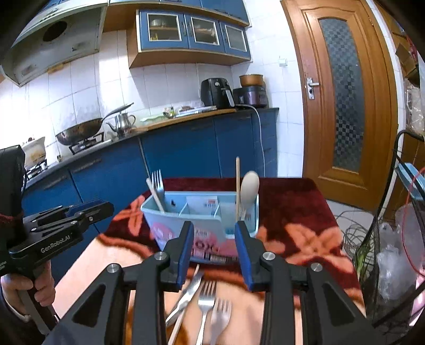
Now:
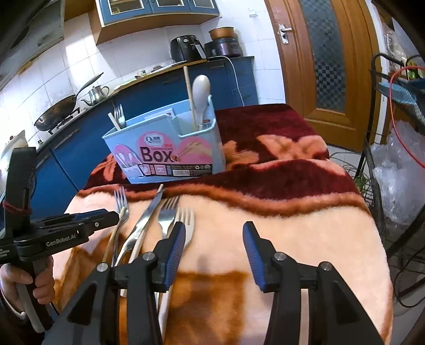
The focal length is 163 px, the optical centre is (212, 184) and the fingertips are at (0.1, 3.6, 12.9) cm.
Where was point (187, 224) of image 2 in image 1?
[225, 312]
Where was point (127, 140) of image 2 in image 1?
[171, 224]
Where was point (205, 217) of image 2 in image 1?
[239, 307]
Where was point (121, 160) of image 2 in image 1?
[158, 235]
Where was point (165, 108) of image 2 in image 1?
[210, 194]
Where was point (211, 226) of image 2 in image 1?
[244, 315]
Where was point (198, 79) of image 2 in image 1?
[248, 176]
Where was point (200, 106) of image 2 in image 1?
[246, 202]
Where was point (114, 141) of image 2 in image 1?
[155, 219]
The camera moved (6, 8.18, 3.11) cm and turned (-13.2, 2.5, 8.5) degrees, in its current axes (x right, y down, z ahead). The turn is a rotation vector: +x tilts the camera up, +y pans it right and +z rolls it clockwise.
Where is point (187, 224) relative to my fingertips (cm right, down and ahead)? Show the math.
Match in image 1: (225, 312)
Lens distortion: too large to triangulate
Estimated depth: about 18.1 cm
Right of the camera: about -2.9 cm
Down from the camera: about 4.6 cm
Offset = (right, down, depth) - fingertips = (-2.9, 4.6, 18.1) - (0.1, 3.6, 12.9) = (-3.0, 1.0, 5.2) cm
Would the fingertips close on that exact spot? no
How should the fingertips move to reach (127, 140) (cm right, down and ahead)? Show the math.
Match in image 1: (171, 224)
Lens distortion: too large to triangulate
Estimated depth: about 21.6 cm
Right of the camera: about -12.9 cm
Down from the camera: about -6.7 cm
Offset = (right, down, depth) - fingertips = (-12.9, -6.7, 21.6) - (0.1, 3.6, 12.9) = (-13.0, -10.3, 8.7) cm
Would the fingertips close on that exact spot? no
